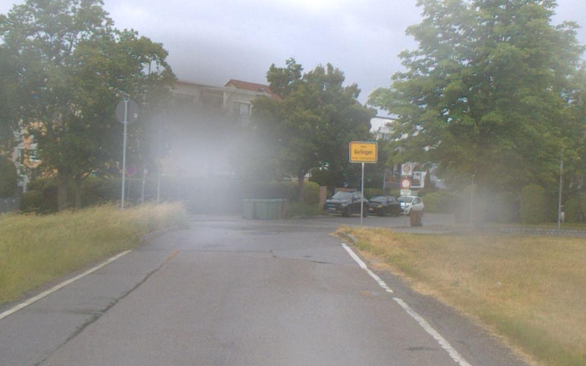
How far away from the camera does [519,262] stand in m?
16.4

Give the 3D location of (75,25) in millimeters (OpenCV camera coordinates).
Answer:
(-8749, -6062, 36971)

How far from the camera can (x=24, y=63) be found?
3547cm

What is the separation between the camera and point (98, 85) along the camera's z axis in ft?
121

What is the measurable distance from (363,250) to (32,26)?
23904mm

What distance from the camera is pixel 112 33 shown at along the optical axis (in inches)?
1517

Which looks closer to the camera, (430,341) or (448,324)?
(430,341)

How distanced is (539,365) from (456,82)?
72.4 ft

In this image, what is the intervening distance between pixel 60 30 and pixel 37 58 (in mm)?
1759

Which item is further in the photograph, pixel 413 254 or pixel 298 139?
pixel 298 139

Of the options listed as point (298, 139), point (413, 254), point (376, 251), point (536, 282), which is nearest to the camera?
point (536, 282)

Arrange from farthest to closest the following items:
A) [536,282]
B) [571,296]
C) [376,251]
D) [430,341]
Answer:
[376,251]
[536,282]
[571,296]
[430,341]

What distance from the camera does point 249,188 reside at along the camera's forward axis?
56178 millimetres

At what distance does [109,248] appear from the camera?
18308mm

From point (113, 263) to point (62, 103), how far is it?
21.5 m

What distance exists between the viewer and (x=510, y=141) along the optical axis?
94.9ft

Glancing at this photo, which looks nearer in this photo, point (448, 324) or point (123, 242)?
point (448, 324)

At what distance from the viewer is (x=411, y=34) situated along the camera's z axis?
3085 cm

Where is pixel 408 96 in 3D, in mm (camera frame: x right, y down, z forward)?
(3915, -2831, 31039)

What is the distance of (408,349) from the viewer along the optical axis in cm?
815

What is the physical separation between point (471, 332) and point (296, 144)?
141ft

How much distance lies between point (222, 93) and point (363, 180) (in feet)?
42.5

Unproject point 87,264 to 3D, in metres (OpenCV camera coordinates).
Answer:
(-3.62, 1.36, 16.25)
